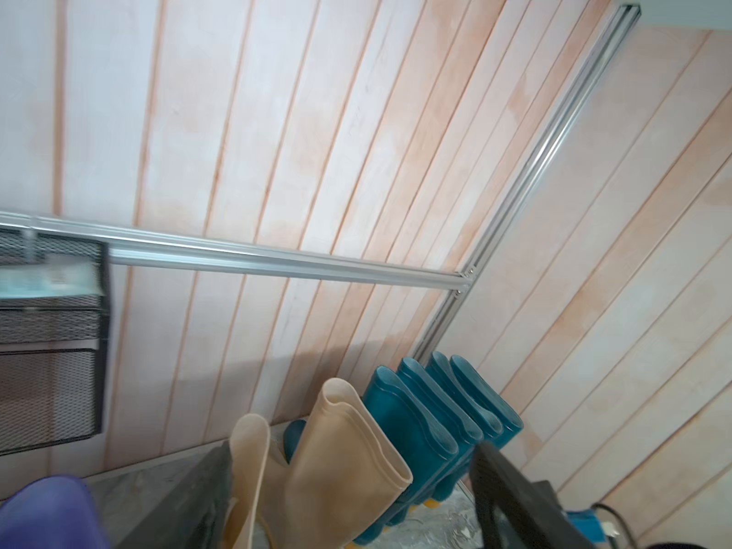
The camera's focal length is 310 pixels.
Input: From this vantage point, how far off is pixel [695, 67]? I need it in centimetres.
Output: 54.7 cm.
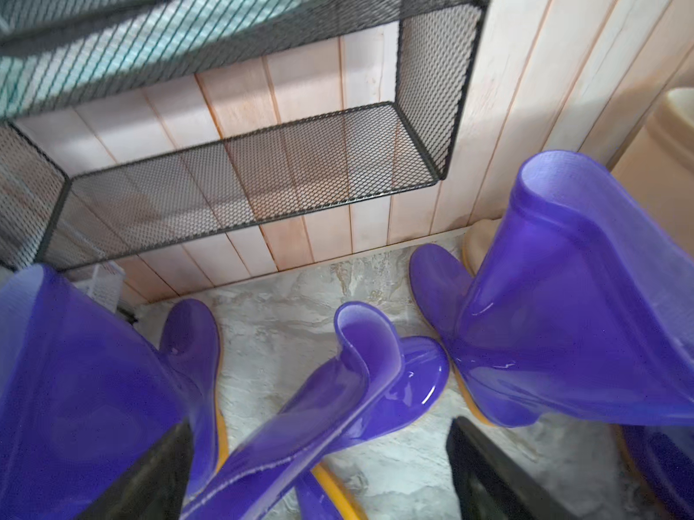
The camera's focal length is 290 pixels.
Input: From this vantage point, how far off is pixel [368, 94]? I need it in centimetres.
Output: 31.5 cm.
